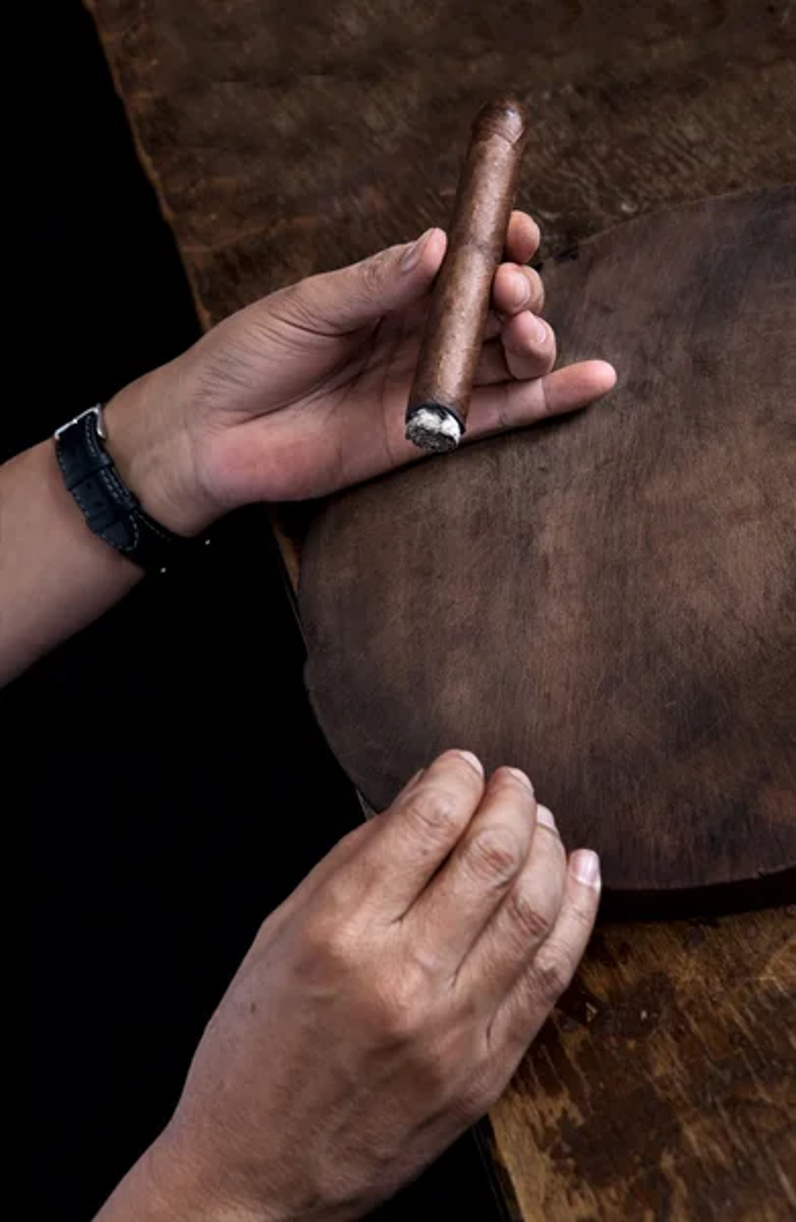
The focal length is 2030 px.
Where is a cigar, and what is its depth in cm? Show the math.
Pixel: (465, 278)
Opposite edges: (428, 449), (505, 98)
Size in the image = √((505 - 428)² + (449 - 98)²) = 359 px
Physical size ≈ 12.3 cm
Distance = focal length × physical size / size in the image = 2030 × 12.3 / 359 = 69.6 cm
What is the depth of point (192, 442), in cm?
79.7
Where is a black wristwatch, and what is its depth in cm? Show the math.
Pixel: (112, 497)
Opposite edges: (62, 424), (165, 571)
Size in the image = √((165 - 62)² + (571 - 424)²) = 179 px
Physical size ≈ 7.3 cm
Distance = focal length × physical size / size in the image = 2030 × 7.3 / 179 = 82.8 cm
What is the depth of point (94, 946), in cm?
98.6
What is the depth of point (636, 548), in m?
0.702
